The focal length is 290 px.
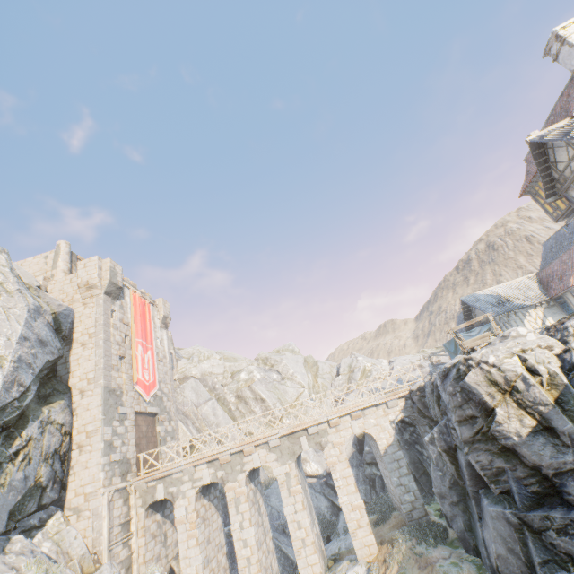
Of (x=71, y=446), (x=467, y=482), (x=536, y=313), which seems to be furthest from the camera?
(x=536, y=313)

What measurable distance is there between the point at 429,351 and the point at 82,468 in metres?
50.3

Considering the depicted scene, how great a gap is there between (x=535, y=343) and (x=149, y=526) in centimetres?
2112

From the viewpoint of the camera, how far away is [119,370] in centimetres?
1920

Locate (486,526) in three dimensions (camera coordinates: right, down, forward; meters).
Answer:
(6.94, 8.31, 9.98)

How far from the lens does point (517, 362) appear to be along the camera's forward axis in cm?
897

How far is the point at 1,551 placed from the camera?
33.4ft

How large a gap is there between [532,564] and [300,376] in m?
30.7

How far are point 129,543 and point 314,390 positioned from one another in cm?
2509

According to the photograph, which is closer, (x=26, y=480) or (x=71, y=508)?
(x=26, y=480)

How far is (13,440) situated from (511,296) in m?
35.4

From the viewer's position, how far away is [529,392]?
27.8ft

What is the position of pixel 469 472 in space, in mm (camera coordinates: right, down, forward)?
(6881, 6982, 10820)

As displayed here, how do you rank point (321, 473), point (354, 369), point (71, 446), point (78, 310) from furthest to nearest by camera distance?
point (354, 369), point (321, 473), point (78, 310), point (71, 446)

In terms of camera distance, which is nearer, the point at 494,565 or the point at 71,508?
the point at 494,565

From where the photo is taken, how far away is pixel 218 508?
18859 millimetres

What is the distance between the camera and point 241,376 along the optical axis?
1436 inches

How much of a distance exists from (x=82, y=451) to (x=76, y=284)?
1117 cm

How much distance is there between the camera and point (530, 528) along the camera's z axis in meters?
8.45

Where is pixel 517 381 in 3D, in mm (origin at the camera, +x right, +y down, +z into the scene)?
(7032, 2892, 8773)

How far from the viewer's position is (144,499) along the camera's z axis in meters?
16.6

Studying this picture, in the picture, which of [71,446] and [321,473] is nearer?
[71,446]

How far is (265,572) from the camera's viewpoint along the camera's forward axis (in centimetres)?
1519
